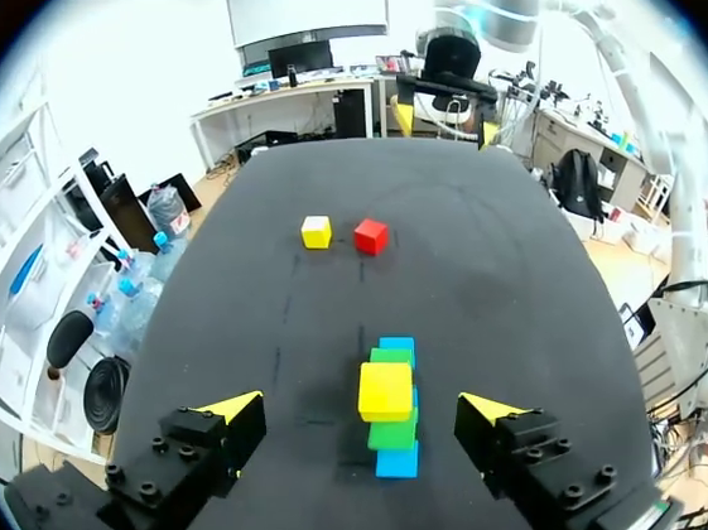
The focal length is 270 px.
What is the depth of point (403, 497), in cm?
17.4
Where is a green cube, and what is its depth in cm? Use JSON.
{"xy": [388, 435], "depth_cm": 15.6}
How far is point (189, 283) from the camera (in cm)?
32.9
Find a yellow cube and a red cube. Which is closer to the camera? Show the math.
Yellow cube: at (385, 388), depth ~ 14.7 cm
Red cube: at (370, 234), depth ~ 31.4 cm
Compare the depths: 14.7 < 31.4
Answer: yellow cube
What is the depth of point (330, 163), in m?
0.505
